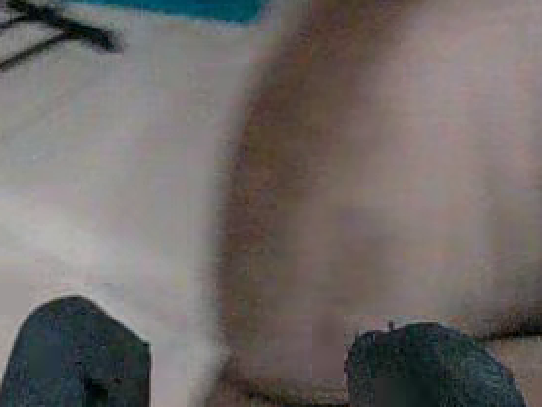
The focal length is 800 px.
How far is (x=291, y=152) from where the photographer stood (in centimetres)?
48.2

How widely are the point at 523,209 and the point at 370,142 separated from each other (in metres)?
0.157

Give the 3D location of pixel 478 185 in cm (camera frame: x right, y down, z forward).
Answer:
(13.8, -1.1, 55.6)

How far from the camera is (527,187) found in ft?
1.906

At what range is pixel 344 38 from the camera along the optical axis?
50.3cm

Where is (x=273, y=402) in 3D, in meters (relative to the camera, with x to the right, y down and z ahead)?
(0.001, 0.145, 0.572)

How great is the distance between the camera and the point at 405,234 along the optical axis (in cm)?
52.4

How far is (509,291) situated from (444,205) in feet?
0.404

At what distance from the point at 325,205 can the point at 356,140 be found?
0.142ft

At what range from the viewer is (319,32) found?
0.510 metres

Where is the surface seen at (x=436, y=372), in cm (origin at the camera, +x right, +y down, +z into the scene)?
(1.7, 1.7, 8.1)

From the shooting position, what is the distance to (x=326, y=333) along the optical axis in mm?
521

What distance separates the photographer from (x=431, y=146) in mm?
523

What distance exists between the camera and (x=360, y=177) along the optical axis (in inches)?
19.39

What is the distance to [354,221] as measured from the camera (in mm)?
495

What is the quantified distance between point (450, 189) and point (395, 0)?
12.7 centimetres
